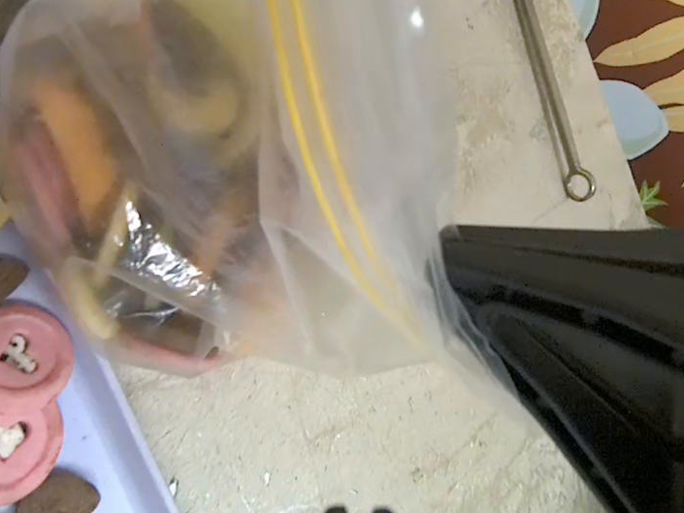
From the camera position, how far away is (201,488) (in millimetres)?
234

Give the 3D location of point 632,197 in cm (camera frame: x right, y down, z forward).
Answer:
(22.4, -4.5, 49.7)

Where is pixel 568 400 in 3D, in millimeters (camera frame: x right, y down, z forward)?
(44, 25, 128)

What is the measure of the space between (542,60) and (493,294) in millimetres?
343

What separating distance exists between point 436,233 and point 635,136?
50.6 centimetres

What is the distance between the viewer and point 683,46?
1.645 feet

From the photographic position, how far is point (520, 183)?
1.294 feet

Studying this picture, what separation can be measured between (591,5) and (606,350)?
507 millimetres

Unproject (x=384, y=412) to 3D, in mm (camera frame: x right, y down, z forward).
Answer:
(19, 62, 295)

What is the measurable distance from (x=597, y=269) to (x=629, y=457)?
3.8cm

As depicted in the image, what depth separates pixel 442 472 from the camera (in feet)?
1.036

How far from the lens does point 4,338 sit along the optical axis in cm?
18.6

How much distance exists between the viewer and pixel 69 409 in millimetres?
203

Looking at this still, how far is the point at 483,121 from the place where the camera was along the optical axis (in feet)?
1.240

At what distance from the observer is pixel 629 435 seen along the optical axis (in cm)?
13.0

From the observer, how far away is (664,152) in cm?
54.6
